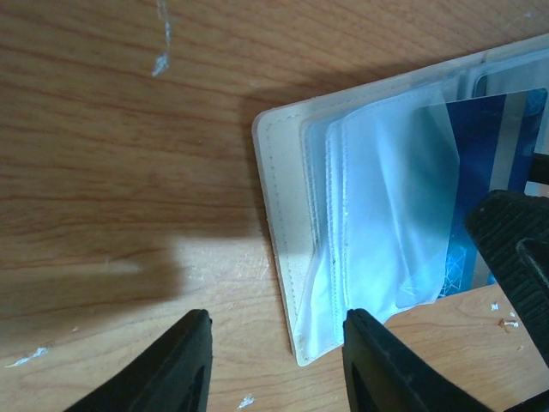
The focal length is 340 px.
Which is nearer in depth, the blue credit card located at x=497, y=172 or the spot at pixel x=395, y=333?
The blue credit card located at x=497, y=172.

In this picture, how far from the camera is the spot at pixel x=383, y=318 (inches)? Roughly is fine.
Approx. 6 in.

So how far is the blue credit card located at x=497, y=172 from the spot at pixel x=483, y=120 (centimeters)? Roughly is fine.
Approx. 2 cm.

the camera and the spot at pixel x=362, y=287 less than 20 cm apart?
Yes.

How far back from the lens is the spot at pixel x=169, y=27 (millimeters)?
Approx. 78 mm.

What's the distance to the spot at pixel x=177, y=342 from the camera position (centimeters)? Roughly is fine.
Approx. 7 cm.

